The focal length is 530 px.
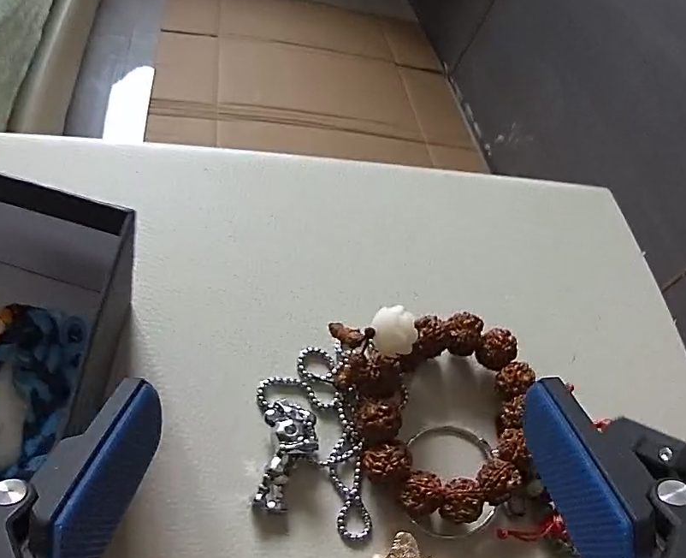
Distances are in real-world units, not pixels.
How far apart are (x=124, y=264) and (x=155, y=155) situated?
108 millimetres

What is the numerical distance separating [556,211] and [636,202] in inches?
19.30

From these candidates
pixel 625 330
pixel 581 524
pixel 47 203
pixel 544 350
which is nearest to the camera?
pixel 581 524

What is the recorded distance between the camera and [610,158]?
0.75 meters

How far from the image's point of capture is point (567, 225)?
0.32m

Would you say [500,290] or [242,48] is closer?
[500,290]

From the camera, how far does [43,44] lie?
0.49 metres

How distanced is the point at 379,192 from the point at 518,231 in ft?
0.29

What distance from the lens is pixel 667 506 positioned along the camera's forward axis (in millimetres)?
69

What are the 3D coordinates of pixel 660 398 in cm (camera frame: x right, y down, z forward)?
(18.6, 7.4, 26.5)

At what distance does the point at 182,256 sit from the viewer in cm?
22.2

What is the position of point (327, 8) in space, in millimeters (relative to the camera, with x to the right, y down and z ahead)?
(-40, -686, 1215)

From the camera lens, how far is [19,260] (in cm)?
18.2

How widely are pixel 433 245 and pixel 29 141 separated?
21.5 centimetres

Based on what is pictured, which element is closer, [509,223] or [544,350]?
[544,350]

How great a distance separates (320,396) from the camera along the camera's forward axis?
21.1 centimetres

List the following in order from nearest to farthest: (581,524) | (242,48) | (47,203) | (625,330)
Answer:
(581,524) < (47,203) < (625,330) < (242,48)

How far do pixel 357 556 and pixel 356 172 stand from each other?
193 mm

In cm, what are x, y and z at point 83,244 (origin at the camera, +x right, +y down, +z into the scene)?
(-9.0, -1.1, 16.6)

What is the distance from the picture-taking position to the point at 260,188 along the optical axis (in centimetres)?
25.5

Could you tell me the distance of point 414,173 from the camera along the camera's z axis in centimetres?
29.8

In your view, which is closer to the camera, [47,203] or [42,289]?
[47,203]

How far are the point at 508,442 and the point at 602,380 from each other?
0.09 meters
